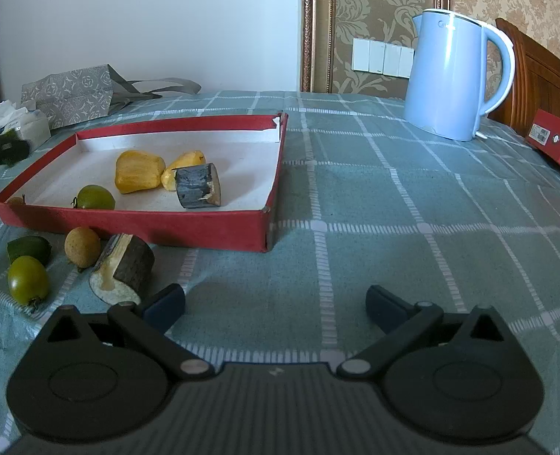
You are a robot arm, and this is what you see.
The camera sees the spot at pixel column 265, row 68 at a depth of 683 millimeters.
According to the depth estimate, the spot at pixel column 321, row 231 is 203 millimeters from the camera.
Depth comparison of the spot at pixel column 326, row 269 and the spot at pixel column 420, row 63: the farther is the spot at pixel column 420, row 63.
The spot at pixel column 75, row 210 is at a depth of 165 millimeters.
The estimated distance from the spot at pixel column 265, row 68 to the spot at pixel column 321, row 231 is 662 millimeters.
